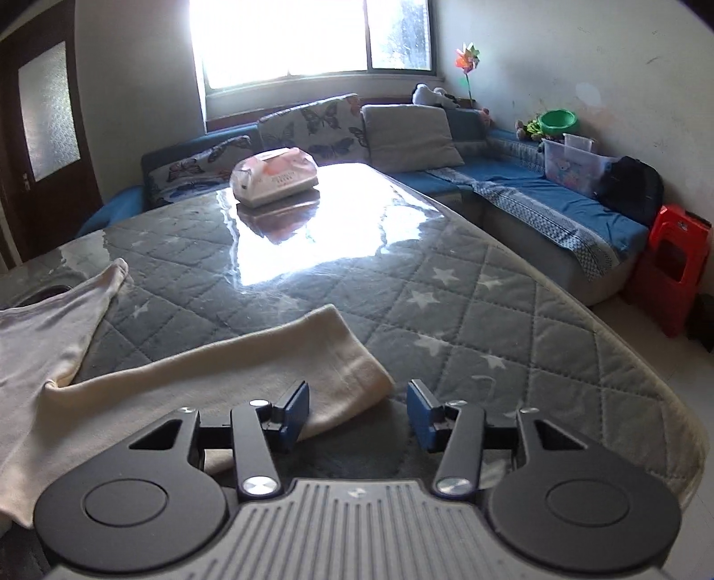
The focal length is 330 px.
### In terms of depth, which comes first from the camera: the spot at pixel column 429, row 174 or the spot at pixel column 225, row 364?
the spot at pixel column 225, row 364

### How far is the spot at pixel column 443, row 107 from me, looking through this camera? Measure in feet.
approximately 6.4 feet

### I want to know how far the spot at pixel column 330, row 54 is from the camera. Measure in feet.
approximately 7.2 feet

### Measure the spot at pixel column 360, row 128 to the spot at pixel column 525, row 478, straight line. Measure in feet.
approximately 6.7 feet

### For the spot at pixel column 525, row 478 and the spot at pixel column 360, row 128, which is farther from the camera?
the spot at pixel column 360, row 128

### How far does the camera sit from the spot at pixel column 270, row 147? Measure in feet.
approximately 5.4 feet

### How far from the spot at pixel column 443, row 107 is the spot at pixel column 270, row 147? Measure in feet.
approximately 4.1 feet

